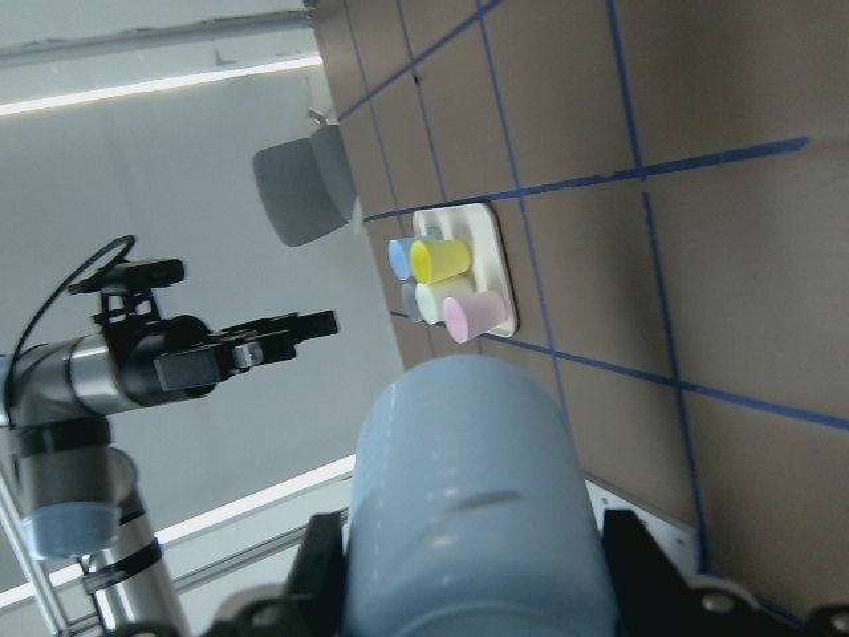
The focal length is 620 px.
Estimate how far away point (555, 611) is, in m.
0.106
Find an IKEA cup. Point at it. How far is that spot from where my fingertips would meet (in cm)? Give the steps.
Where the fingertips would meet: pixel (472, 540), depth: about 16.0 cm
IKEA cup: pixel (441, 259), depth: about 103.2 cm
Forward = object depth - fingertip depth = 103.2 - 16.0 = 87.2 cm
Right of the fingertips: about 1.1 cm
Down from the fingertips: about -15.7 cm
Distance = sqrt(forward^2 + right^2 + down^2) = sqrt(87.2^2 + 1.1^2 + (-15.7)^2) = 88.6 cm
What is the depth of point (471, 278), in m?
1.072
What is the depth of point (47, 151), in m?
2.195
